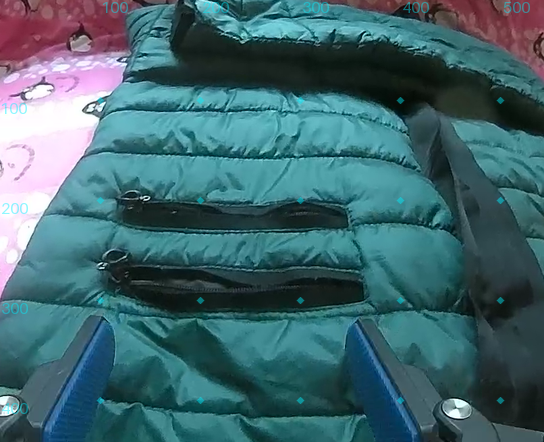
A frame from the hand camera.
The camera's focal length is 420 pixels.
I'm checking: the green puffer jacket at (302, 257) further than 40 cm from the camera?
No

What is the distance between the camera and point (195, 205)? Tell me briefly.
The depth of point (195, 205) is 20.0 cm.

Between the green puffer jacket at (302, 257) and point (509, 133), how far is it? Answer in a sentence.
The distance of point (509, 133) from the green puffer jacket at (302, 257) is about 23.8 cm.

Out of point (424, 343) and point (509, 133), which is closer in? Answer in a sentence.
Between point (424, 343) and point (509, 133), the one closer to the camera is point (424, 343).

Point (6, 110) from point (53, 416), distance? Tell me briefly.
The distance from point (6, 110) to point (53, 416) is 34.6 cm.

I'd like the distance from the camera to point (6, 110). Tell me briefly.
The image puts point (6, 110) at a depth of 31.5 cm.

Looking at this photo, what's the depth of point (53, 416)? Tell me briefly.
Point (53, 416) is at a depth of 6.8 cm.

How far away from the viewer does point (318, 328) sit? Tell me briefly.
Point (318, 328) sits 15.3 cm from the camera.

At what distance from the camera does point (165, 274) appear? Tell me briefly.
Measured from the camera, point (165, 274) is 17.5 cm away.

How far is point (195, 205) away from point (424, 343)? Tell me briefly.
Point (195, 205) and point (424, 343) sit about 12.2 cm from each other.

